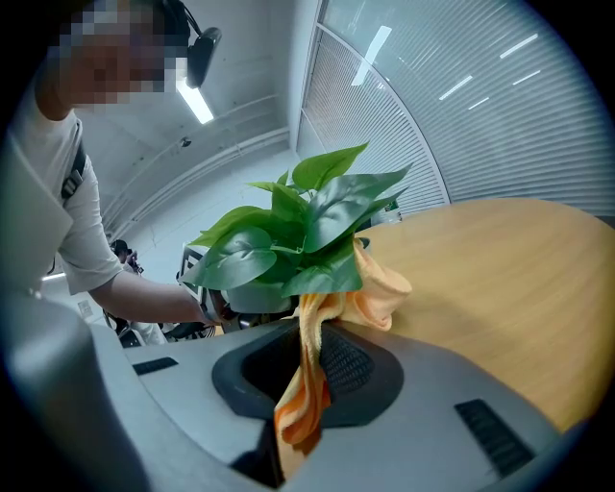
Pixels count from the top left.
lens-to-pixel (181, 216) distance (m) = 2.48
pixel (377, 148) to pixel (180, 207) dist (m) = 3.68
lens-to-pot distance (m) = 0.12
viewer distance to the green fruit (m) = Not in this picture
